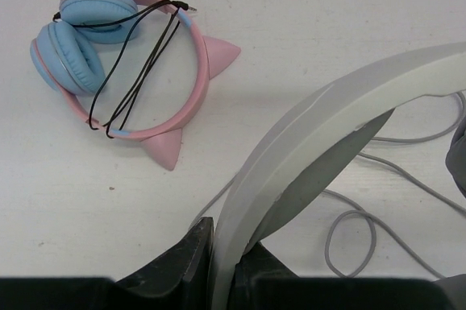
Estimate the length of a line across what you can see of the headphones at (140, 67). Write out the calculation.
Actual size ≈ 18.0 cm
Endpoints: (59, 21), (201, 102)
Size in pixels = √((201 - 59)² + (102 - 21)²) = 163 px
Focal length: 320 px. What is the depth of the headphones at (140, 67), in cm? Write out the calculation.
Depth = focal length × actual size / size in pixels = 320 × 18.0 / 163 = 35.3 cm
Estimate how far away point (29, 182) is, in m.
0.42
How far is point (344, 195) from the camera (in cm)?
35.9
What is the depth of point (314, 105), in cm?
8.9
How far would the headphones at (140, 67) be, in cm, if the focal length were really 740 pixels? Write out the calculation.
Depth = focal length × actual size / size in pixels = 740 × 18.0 / 163 = 81.7 cm
